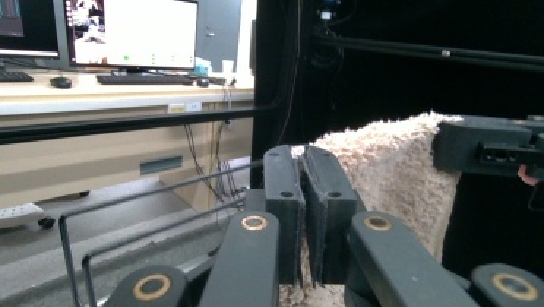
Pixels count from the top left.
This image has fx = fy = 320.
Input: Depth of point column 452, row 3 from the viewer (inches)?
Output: 40.8 inches.
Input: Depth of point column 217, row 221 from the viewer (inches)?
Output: 69.5 inches.
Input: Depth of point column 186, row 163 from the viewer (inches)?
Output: 63.4 inches.
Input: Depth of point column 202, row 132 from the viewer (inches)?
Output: 63.1 inches.
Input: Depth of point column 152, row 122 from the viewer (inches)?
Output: 41.6 inches.
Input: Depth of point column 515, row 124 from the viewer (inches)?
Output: 6.4 inches.
